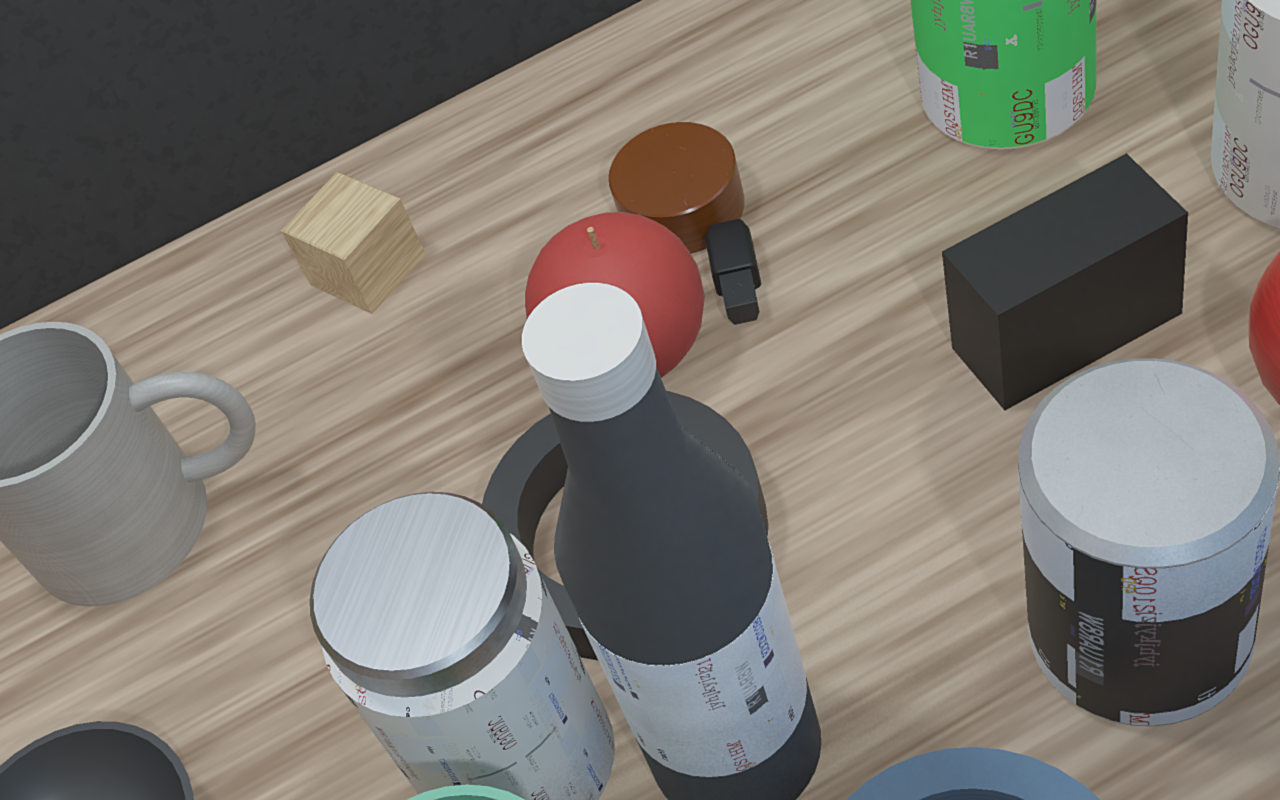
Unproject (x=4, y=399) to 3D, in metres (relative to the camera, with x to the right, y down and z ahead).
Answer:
(-0.250, 0.000, 0.697)

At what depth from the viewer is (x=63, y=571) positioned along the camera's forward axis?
0.682m

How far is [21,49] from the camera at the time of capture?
3.200 feet

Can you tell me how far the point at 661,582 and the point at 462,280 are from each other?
318 millimetres

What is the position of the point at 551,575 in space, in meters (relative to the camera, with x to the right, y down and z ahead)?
(-0.033, 0.066, 0.668)

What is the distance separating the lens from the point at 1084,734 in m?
0.588

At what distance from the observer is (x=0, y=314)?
1.088 metres

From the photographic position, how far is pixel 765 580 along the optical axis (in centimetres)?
50.6

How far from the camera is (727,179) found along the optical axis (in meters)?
0.734

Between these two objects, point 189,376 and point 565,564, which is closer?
point 565,564

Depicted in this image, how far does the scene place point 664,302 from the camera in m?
0.669

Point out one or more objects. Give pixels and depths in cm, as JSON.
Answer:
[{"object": "bottle", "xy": [669, 565], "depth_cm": 47.4}, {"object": "jar", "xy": [459, 652], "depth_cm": 50.5}]

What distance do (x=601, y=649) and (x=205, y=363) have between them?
32.2 centimetres

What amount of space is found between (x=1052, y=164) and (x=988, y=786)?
0.951ft

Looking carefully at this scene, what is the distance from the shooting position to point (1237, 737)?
1.891 feet

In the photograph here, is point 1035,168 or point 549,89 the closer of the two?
point 1035,168

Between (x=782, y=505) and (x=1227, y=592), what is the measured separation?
0.616 ft

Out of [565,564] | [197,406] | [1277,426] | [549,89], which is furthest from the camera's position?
[549,89]
